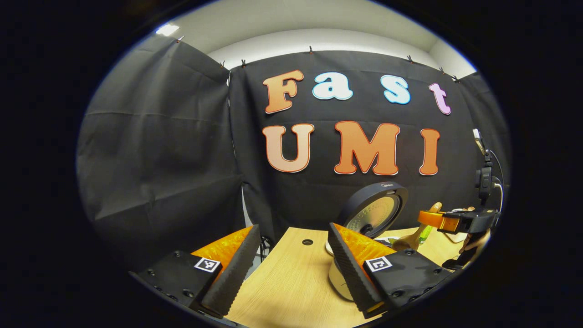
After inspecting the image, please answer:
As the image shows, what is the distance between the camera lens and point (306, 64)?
0.759m

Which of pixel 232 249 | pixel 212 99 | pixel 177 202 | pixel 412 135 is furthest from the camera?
pixel 212 99

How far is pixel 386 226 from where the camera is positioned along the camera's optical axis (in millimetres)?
395

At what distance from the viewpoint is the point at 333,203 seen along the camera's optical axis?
810 millimetres

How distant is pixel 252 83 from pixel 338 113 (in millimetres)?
691

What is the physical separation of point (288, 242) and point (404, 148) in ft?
2.839

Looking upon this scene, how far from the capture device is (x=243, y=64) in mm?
908

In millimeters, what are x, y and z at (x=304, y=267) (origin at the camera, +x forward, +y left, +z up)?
(475, -59, -479)

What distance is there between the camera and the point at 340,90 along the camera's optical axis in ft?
2.334

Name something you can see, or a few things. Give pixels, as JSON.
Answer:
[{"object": "table", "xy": [291, 282]}]

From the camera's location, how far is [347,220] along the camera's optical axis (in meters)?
0.311

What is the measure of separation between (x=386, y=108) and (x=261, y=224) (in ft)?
4.122

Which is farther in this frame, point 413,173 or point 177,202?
point 413,173

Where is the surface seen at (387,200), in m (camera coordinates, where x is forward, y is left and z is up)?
(0.349, -0.284, -0.111)

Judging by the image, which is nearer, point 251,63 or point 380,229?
point 380,229

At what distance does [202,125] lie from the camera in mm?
721

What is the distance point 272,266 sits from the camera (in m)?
0.475

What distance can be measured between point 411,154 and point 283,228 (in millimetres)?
1073
